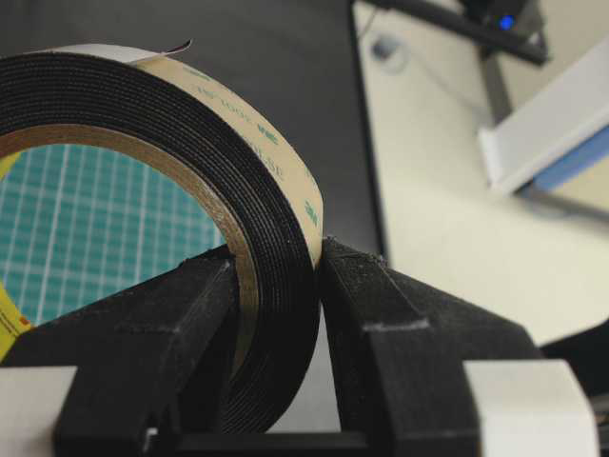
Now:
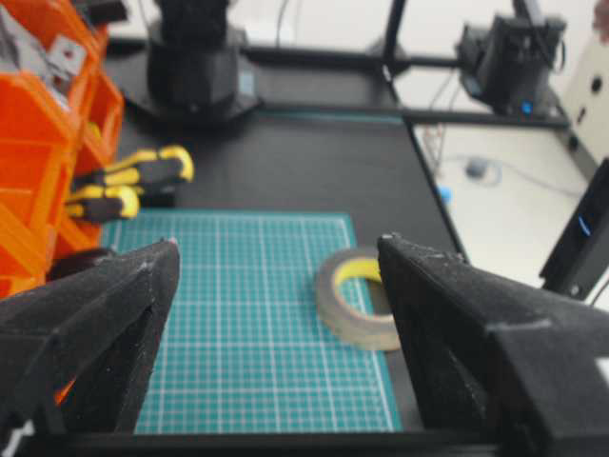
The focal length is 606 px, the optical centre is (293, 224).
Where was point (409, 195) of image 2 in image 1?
[324, 114]
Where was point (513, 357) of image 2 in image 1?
on the gripper
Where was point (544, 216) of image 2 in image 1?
[436, 123]
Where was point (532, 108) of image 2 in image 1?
[512, 24]
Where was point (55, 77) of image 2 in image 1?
out of view
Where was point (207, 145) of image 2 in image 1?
out of view
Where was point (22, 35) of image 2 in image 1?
out of view
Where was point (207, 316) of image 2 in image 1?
out of view
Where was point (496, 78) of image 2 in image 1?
out of view
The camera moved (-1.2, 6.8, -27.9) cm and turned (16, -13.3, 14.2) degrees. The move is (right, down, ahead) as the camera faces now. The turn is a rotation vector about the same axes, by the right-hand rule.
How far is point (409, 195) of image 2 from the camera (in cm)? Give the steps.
Same point in image 1: (324, 114)
Lens distortion: small
Corrected for the turn = (324, 114) rotated by (-16, 13.3, -14.2) degrees = (460, 261)
Shift in y = 261 - 195 = 66 px
Pixels from centre = 261 - 224 = 37 px
Depth = (focal length × move down - pixels from centre × move ahead) / shift = (606 × 6.8 - 37 × (-27.9)) / 66 = (4120.8 - (-1032.3)) / 66 = 5153.1 / 66 = 78.1 cm
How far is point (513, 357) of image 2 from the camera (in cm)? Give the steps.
Same point in image 1: it moves with the camera, so can't triangulate
Estimated depth ≈ 9.0 cm
